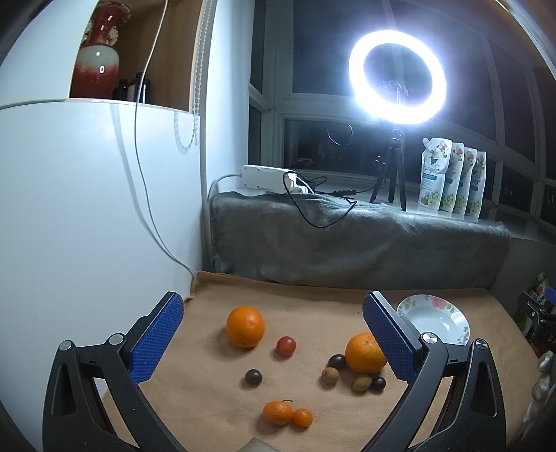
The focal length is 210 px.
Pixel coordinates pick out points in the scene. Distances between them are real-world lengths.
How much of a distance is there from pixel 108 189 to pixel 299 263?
1.219ft

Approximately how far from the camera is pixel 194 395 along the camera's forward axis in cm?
21.7

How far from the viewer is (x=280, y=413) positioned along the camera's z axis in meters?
0.182

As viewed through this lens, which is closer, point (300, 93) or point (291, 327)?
point (291, 327)

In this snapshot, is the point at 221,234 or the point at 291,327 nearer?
the point at 291,327

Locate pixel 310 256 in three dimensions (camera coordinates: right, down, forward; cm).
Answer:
(7.5, 5.0, 43.2)

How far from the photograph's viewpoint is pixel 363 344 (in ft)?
0.860

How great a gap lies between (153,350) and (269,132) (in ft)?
3.702

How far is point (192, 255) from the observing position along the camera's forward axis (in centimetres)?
44.0

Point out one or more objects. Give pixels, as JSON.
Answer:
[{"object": "plate", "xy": [451, 314]}]

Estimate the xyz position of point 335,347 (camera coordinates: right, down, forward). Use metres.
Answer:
(0.105, 0.200, 0.317)

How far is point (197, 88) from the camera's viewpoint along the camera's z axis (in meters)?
0.363

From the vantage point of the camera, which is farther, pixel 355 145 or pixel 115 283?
pixel 355 145

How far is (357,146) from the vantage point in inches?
42.38

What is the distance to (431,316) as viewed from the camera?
0.344 m

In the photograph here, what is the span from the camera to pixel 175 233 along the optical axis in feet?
1.221

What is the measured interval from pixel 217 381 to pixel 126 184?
30.6 cm

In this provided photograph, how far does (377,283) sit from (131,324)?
47.9cm
